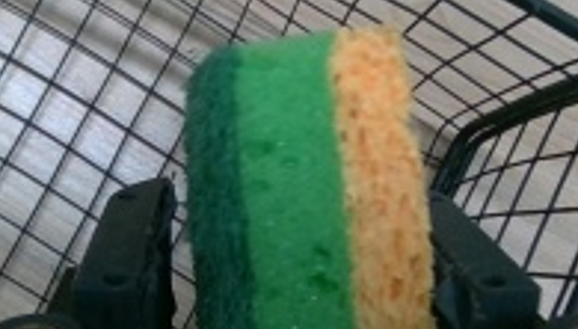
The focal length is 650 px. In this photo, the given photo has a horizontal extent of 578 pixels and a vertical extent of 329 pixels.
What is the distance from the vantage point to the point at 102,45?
0.580ft

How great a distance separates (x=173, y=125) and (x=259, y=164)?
112 mm

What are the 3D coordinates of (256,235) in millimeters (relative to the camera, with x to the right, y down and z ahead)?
(-4, 7, 67)

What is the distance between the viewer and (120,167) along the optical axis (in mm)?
173

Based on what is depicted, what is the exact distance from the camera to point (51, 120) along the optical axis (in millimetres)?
171

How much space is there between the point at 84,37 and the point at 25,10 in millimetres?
18

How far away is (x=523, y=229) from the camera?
189 millimetres

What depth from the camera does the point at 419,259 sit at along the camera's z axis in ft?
0.229

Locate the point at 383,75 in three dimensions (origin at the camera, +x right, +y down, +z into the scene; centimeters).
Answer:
(1.0, -1.0, 7.4)

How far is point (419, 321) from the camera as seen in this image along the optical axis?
69 millimetres

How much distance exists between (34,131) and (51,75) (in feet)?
0.054

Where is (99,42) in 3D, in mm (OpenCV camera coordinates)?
(-53, -34, 177)

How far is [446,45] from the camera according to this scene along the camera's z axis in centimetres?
19.4

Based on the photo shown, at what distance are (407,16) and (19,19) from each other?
111 mm

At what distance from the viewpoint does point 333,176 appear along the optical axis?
2.72 inches

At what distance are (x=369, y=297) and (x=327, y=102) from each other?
21 mm

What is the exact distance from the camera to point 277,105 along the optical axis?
7.1 centimetres

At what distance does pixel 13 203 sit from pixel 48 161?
0.57 inches
